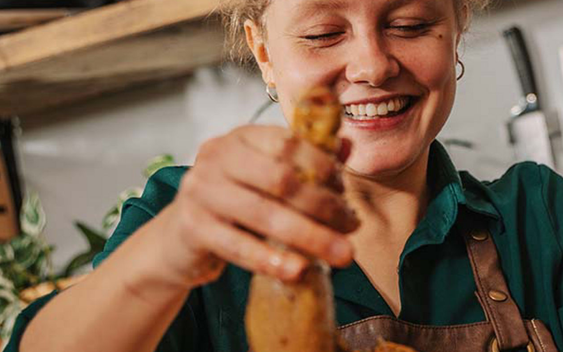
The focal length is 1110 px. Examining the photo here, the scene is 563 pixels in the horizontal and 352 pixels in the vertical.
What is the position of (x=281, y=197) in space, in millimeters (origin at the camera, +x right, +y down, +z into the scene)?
(0, 11, 546)

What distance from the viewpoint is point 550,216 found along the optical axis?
1.10 m

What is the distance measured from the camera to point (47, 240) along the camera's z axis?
7.64 feet

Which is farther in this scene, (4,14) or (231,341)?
(4,14)

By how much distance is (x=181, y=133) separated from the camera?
7.24 ft

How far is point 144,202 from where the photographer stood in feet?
3.36

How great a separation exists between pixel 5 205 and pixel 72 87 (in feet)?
1.07

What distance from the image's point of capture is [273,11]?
1.03m

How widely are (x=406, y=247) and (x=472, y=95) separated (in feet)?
3.20

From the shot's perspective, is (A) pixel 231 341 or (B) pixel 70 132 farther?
(B) pixel 70 132

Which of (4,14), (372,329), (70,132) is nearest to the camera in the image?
(372,329)

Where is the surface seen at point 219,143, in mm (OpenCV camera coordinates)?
(-33, -17, 596)

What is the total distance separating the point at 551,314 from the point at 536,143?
898 millimetres

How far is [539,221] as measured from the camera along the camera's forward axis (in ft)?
3.56

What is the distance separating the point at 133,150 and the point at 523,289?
1329mm

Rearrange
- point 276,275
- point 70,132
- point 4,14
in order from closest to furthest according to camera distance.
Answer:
point 276,275
point 4,14
point 70,132

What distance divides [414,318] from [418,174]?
0.50 feet

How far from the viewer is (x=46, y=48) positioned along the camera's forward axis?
6.15ft

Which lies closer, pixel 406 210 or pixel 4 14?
pixel 406 210

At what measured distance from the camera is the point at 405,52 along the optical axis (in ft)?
3.11

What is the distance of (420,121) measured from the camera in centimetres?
98

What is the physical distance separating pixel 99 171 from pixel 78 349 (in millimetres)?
1593

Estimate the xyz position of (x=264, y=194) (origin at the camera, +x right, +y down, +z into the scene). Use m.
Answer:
(-0.01, 0.01, 0.55)
